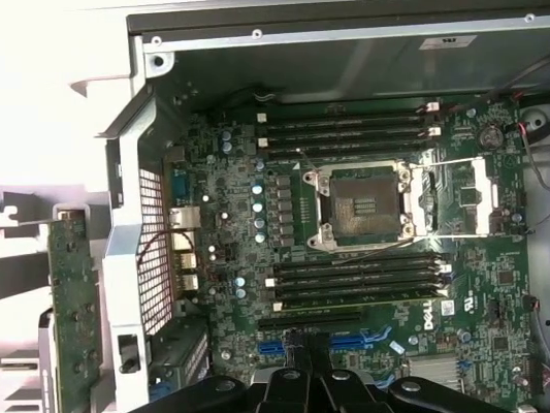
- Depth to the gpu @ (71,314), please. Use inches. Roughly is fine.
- It's 12in away.
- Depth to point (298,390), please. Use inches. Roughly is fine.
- It's 4in away.
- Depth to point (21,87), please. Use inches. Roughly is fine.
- It's 15in away.
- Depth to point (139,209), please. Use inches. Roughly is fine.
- It's 9in away.
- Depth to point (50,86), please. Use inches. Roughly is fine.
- It's 15in away.
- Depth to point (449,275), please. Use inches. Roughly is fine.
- It's 13in away.
